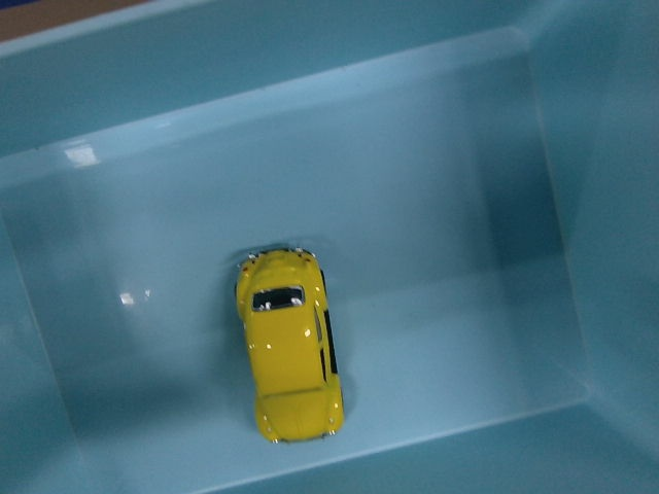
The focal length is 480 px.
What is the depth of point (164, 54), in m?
0.190
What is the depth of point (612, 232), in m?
0.224
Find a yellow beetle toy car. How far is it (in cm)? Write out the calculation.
Location: (289, 345)
Edge pixels: (274, 250), (304, 440)
Size in the image = sqrt((304 - 274)^2 + (440 - 250)^2) = 192 px
Actual size: about 10.1 cm
Depth = focal length * actual size / size in the image = 480 * 10.1 / 192 = 25.2 cm
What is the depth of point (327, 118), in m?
0.259
